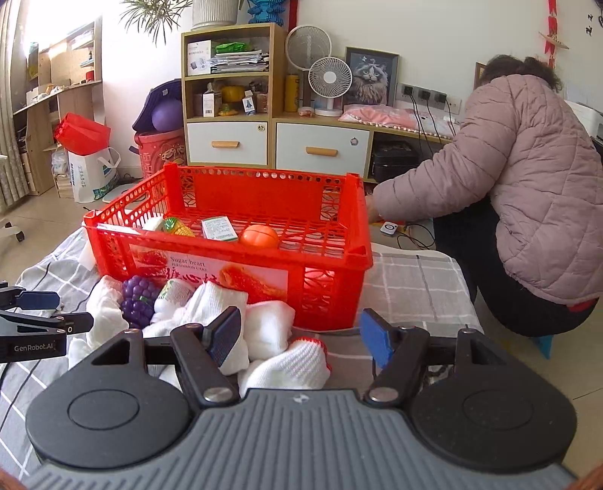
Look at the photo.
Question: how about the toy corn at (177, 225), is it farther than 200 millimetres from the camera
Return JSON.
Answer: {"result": true}

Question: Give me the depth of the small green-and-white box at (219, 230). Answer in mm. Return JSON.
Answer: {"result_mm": 399}

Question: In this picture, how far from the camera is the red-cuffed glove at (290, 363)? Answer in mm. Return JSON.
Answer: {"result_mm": 230}

